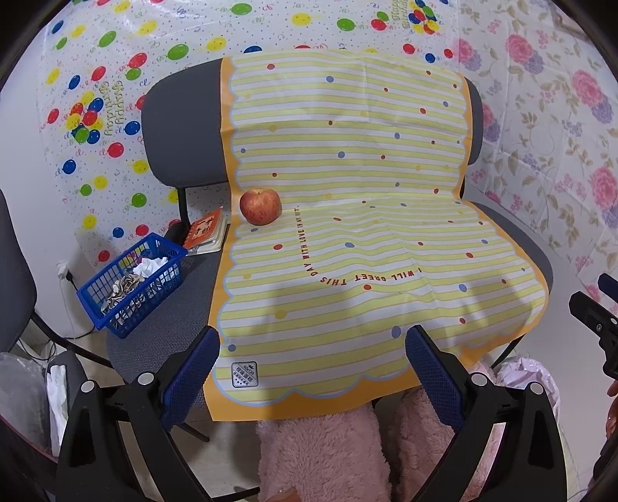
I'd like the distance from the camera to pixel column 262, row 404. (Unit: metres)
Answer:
0.217 m
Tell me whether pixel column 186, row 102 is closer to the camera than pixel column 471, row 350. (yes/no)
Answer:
No
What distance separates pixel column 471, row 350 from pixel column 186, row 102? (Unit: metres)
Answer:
0.637 m
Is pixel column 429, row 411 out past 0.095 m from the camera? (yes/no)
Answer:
Yes
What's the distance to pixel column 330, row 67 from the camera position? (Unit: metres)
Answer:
0.349 m
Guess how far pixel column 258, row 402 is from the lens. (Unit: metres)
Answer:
0.217 m
